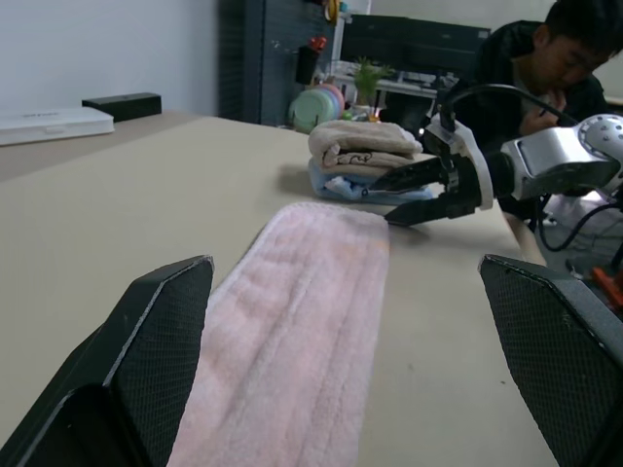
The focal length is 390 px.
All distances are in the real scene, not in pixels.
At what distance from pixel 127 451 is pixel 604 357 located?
7.8 centimetres

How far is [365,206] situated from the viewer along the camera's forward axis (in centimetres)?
49.7

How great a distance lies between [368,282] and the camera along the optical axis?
1.074ft

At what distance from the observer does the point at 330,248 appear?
0.368 m

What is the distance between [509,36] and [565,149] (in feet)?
2.852

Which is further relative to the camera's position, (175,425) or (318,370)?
(318,370)

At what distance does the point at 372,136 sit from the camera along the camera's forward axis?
0.497 m

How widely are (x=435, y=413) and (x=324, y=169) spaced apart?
1.086 ft

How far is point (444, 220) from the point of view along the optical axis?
1.574 feet

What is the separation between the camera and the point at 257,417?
0.199 metres

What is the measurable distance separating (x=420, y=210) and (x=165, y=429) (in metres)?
0.388

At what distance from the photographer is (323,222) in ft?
1.348

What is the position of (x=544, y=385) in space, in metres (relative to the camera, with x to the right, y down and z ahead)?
(0.046, 0.030, 0.074)

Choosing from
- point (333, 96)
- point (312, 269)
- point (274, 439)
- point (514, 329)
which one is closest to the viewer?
point (514, 329)

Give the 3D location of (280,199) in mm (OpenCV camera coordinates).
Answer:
(-37, -43, 478)

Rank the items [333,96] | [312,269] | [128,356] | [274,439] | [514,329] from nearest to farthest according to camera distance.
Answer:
[128,356] → [514,329] → [274,439] → [312,269] → [333,96]

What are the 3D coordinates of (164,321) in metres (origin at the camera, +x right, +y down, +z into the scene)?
(-0.028, 0.017, 0.073)

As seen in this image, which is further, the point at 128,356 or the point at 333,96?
the point at 333,96

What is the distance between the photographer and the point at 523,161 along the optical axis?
37.8cm

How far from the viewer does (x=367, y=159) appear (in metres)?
0.489

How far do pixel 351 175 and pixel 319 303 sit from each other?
0.243 metres

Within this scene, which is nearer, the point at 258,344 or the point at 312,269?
the point at 258,344

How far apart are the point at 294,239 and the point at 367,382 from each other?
0.569ft
